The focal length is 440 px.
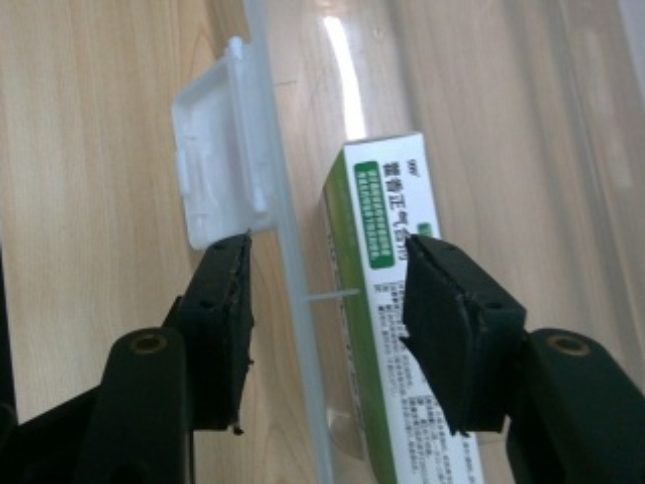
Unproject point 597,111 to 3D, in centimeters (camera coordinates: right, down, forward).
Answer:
(15.7, -7.5, 26.1)

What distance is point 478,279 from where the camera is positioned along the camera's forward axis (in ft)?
0.27

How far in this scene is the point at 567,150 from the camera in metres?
0.26

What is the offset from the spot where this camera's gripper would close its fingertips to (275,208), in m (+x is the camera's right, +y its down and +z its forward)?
(-0.016, -0.017, 0.031)

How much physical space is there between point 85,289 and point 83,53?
135mm

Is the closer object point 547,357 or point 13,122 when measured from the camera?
point 547,357

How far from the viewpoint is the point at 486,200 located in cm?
25.1

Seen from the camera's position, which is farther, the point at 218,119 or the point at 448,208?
the point at 448,208

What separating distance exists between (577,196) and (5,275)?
12.53 inches

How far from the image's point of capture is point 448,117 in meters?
0.25

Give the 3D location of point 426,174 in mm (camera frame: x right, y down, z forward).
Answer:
(35, -23, 151)

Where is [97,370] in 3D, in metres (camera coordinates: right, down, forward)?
(-0.119, 0.068, 0.223)

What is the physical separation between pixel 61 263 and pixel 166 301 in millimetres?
61

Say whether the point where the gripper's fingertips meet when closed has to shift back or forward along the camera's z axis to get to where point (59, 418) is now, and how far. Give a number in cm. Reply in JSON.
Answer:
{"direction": "back", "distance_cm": 5.4}

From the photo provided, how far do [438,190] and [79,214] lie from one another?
0.20m

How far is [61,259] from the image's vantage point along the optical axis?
227 millimetres

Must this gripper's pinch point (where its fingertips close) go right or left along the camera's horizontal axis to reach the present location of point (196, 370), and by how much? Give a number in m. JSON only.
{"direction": "left", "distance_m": 0.022}

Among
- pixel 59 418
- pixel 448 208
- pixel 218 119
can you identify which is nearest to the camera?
pixel 59 418

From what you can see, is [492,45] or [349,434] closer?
[349,434]

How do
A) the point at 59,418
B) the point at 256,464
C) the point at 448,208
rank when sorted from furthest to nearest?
the point at 448,208 → the point at 256,464 → the point at 59,418

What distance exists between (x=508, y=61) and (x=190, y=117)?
0.614ft

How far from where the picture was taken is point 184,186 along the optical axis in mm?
183

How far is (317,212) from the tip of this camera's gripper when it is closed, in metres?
0.13

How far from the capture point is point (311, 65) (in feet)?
0.82

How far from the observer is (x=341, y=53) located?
9.98 inches

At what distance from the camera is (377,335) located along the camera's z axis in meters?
0.14
